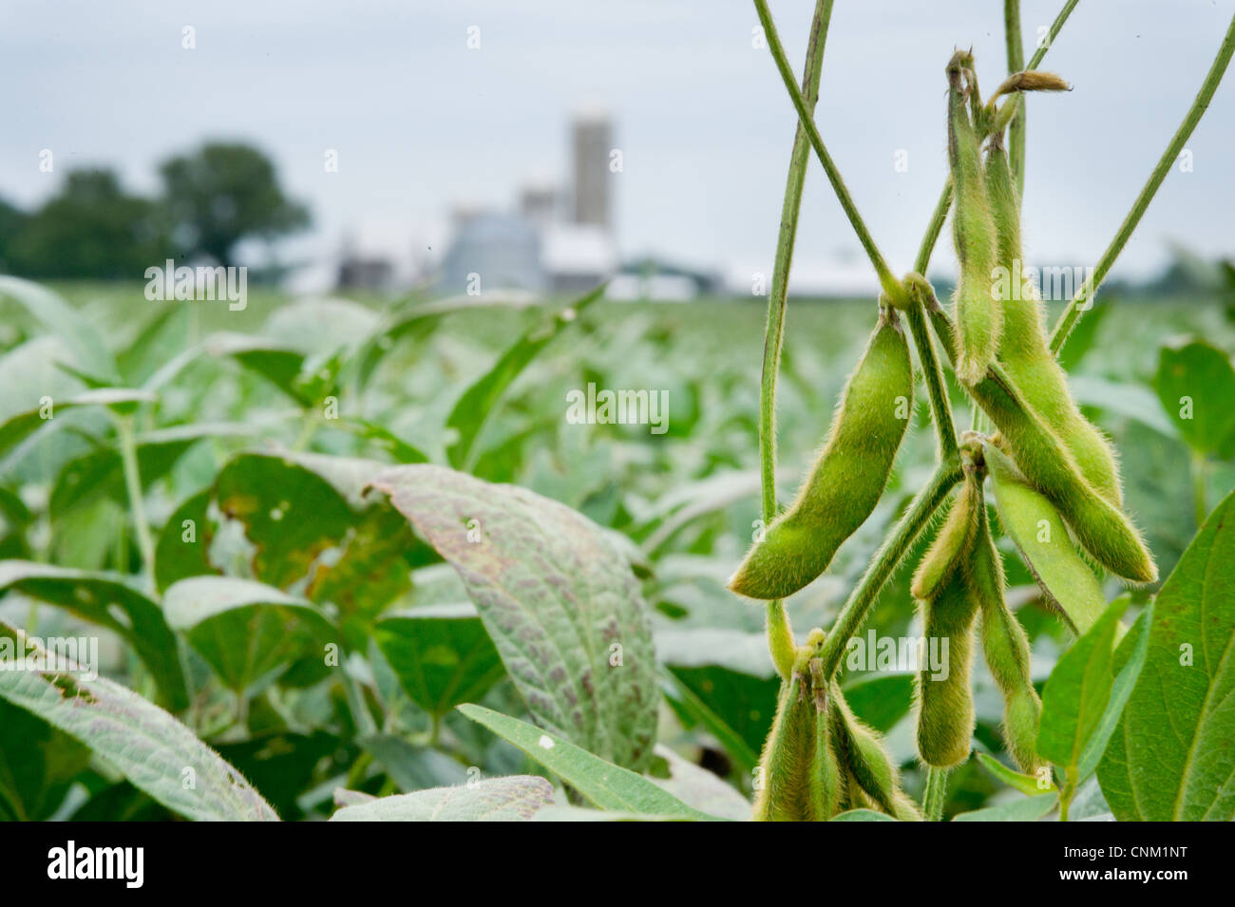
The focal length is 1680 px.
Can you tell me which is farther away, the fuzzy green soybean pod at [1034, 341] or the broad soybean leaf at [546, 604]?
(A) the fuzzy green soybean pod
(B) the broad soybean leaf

(B)

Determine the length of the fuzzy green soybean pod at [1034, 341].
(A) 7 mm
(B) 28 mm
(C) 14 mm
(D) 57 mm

(D)

